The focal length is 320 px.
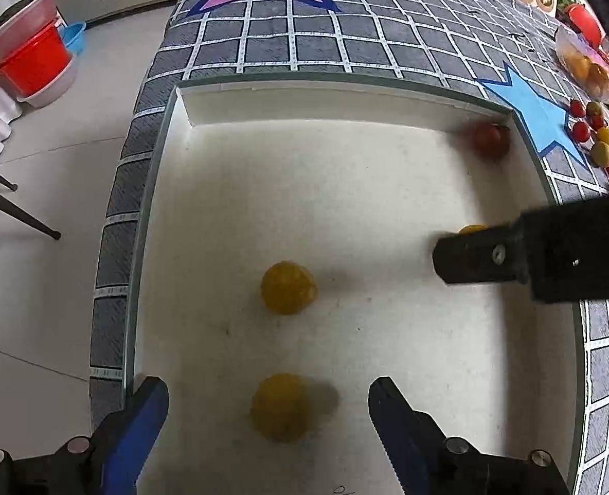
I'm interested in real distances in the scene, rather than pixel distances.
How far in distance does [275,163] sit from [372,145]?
0.06 meters

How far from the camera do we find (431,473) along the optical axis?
5.9 cm

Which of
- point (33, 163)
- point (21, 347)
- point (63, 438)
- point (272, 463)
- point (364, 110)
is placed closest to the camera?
point (272, 463)

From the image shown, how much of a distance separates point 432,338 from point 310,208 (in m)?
0.09

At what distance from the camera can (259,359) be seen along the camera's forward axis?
0.426ft

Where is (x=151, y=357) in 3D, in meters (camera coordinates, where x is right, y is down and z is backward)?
(-0.063, 0.044, -0.114)

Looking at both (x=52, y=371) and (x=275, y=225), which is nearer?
(x=275, y=225)

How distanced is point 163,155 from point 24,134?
55.71 inches

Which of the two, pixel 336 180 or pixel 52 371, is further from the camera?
pixel 52 371

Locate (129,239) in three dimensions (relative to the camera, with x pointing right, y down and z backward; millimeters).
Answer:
(-92, -7, -152)

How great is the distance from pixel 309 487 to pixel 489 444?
0.10 m

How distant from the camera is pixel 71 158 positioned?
835 millimetres

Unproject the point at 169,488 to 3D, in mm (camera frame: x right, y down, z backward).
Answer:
(-59, 108, -104)

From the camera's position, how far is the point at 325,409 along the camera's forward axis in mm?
123

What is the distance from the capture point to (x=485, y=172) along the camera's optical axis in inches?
6.98

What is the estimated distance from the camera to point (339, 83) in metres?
0.16

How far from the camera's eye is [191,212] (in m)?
0.15

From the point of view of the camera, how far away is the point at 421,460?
0.210ft

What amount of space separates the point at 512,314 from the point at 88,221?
941 millimetres

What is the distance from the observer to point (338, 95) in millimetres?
168

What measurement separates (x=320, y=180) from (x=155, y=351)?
116 mm

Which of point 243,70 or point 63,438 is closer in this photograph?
point 243,70

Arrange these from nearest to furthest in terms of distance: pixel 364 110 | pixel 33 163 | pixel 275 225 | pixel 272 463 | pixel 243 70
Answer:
pixel 272 463, pixel 275 225, pixel 364 110, pixel 243 70, pixel 33 163
